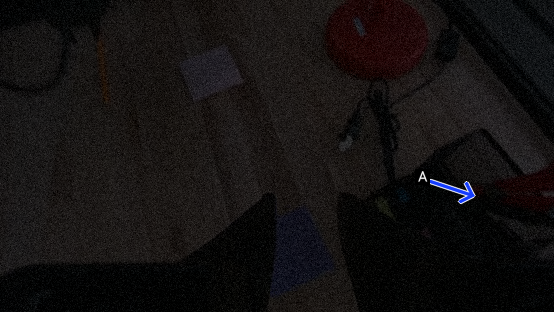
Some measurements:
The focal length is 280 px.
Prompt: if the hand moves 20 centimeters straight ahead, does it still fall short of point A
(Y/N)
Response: N

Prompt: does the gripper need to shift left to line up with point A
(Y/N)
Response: N

